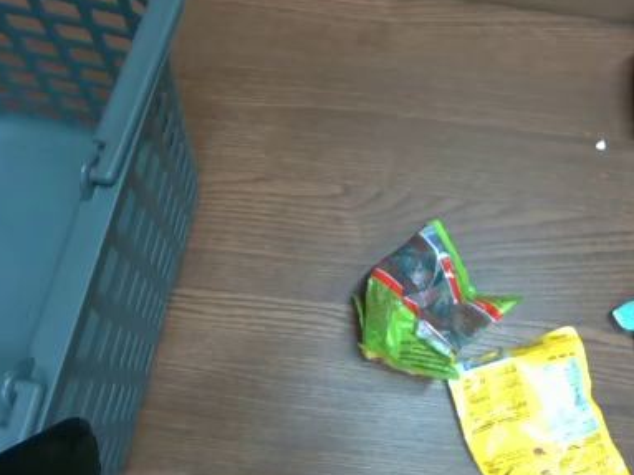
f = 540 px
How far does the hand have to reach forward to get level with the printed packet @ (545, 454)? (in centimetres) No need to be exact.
About 28 centimetres.

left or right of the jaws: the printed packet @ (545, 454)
Right.

